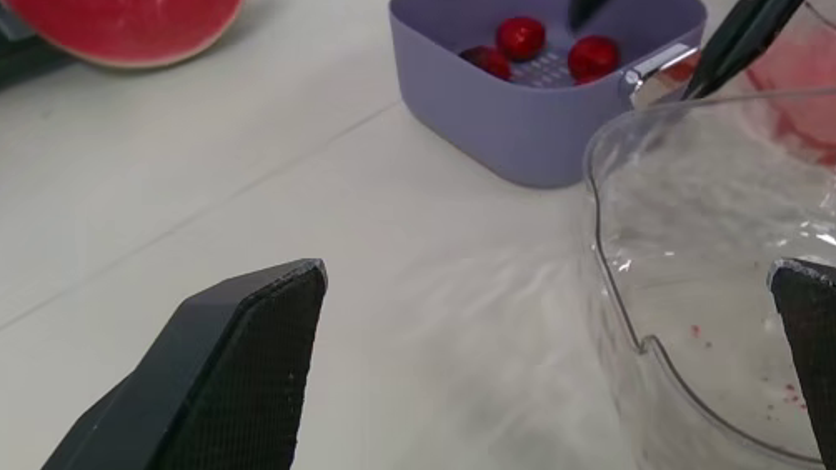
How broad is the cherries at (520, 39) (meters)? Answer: 0.03 meters
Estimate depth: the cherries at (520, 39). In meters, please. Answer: 0.41 meters
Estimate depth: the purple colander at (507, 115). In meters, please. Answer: 0.31 meters
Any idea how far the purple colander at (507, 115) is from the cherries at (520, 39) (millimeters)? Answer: 121 millimeters
